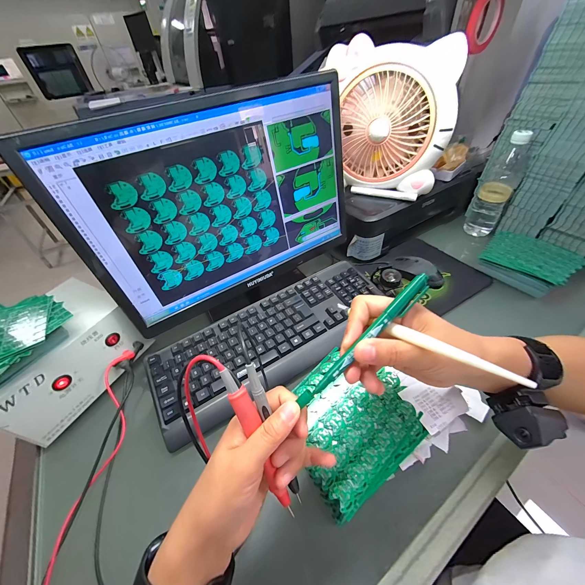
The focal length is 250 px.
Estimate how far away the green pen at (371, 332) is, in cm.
20.8
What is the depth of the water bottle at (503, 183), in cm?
59.1
